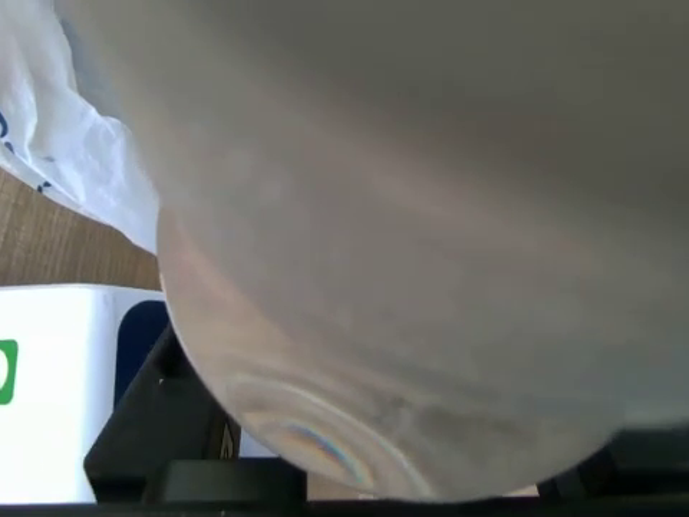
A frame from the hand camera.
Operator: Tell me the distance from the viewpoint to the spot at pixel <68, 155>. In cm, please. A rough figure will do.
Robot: roughly 14 cm
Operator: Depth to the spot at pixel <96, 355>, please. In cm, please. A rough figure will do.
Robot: roughly 12 cm
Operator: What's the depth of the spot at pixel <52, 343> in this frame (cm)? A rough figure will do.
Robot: roughly 12 cm
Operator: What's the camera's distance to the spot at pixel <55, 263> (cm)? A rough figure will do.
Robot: roughly 18 cm
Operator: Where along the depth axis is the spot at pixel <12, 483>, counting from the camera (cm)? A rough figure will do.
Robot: roughly 12 cm
